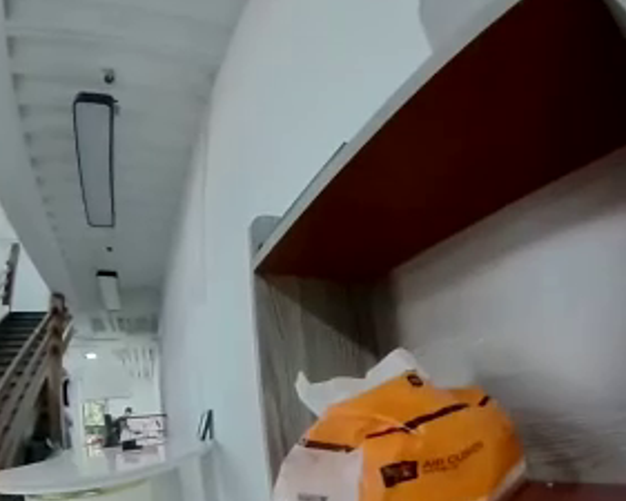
Tell me the distance between the camera and the pack at [406, 466]. Give it in millimeters. Digits only.
120

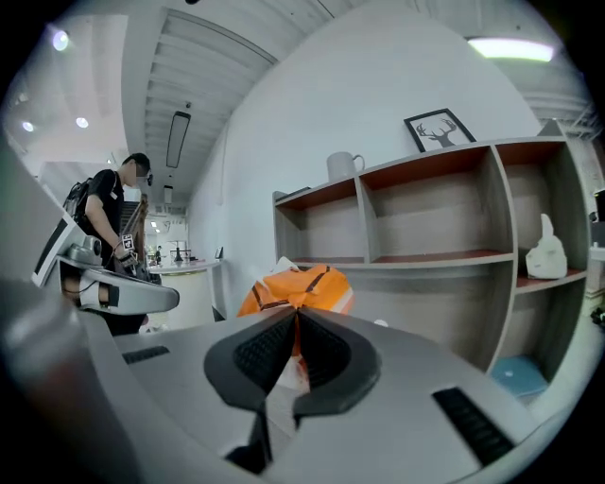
Tell me the distance between the camera and point [415, 168]. Give it in millimeters. Digits only.
257

